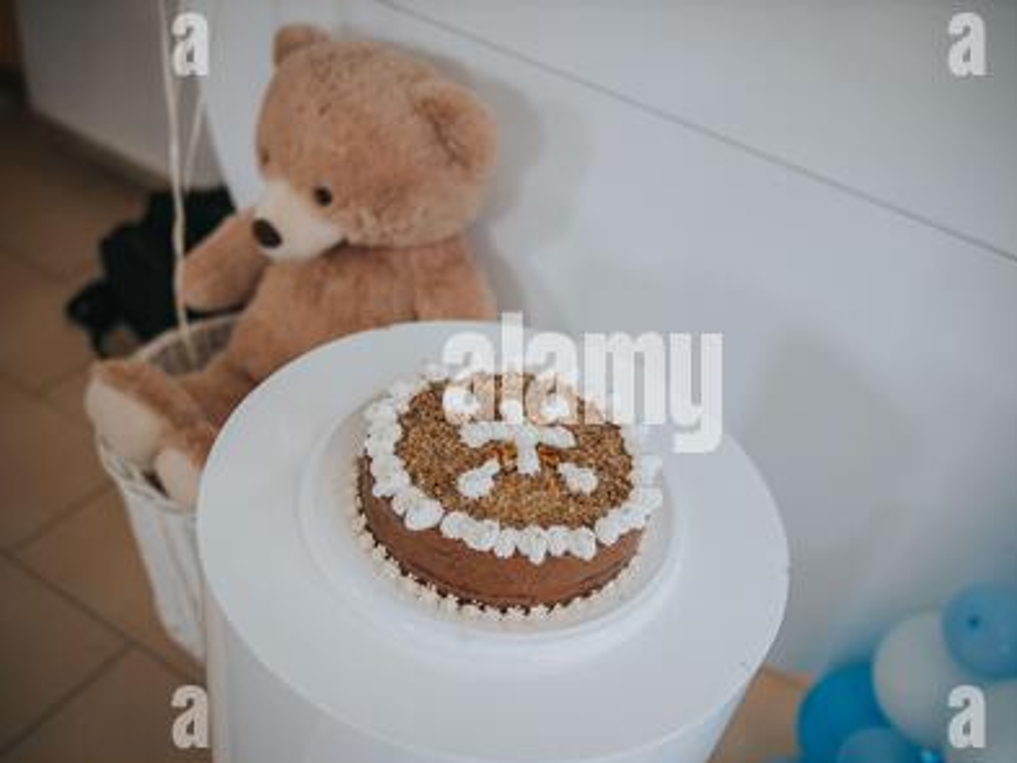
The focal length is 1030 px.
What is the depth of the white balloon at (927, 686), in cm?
127.4
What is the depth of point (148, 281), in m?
1.771
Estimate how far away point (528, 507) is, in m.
0.954
